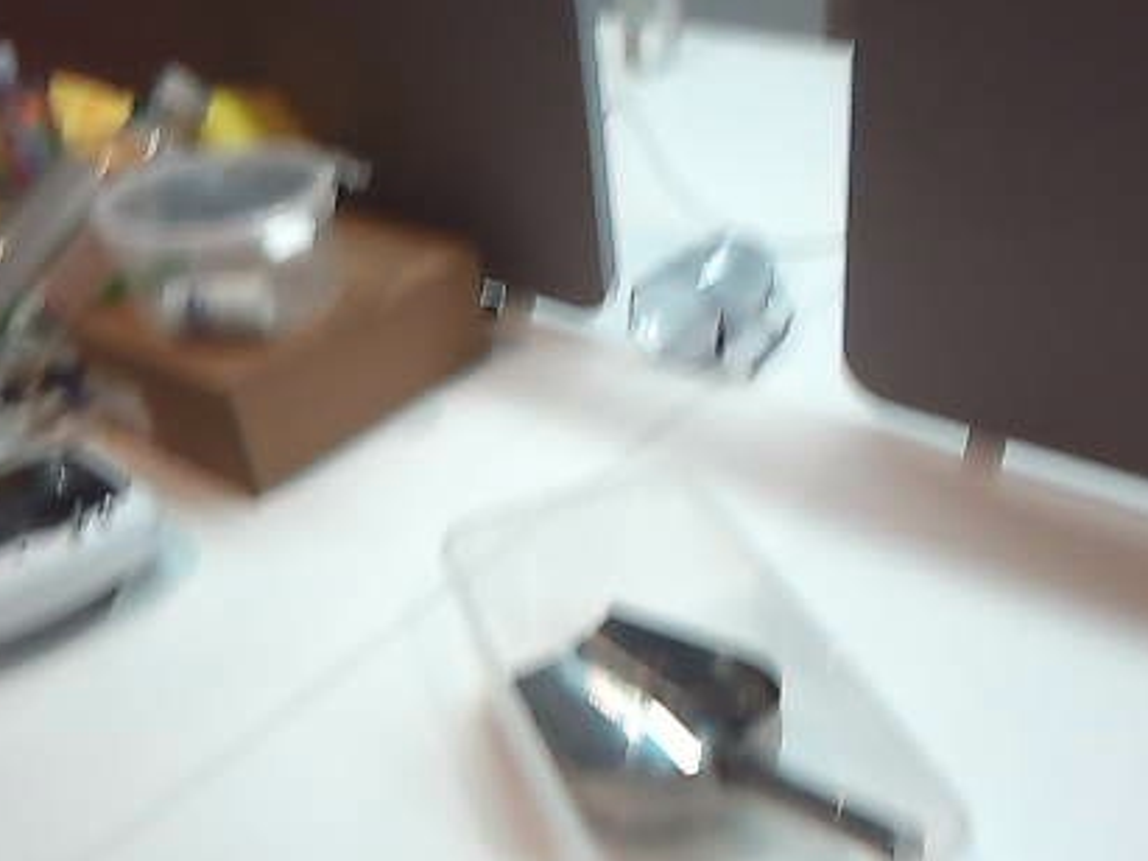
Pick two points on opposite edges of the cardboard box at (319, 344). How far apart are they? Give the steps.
True span ≈ 25.5 cm
Opposite edges: (138, 412), (479, 286)
Span in the image = √((479 − 138)² + (412 − 286)²) = 364 px
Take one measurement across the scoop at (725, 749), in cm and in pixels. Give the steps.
True span ≈ 8.1 cm
Opposite edges: (700, 819), (758, 662)
Span in the image = √((758 − 700)² + (819 − 662)²) = 167 px
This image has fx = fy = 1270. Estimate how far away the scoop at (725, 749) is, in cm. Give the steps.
Depth = focal length × true span / span in the image = 1270 × 8.1 / 167 = 61.6 cm
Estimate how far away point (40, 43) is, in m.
1.188
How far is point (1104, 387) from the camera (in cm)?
71.0
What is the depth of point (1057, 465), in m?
0.804
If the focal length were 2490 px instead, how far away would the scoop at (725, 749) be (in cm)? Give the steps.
Depth = focal length × true span / span in the image = 2490 × 8.1 / 167 = 120.8 cm
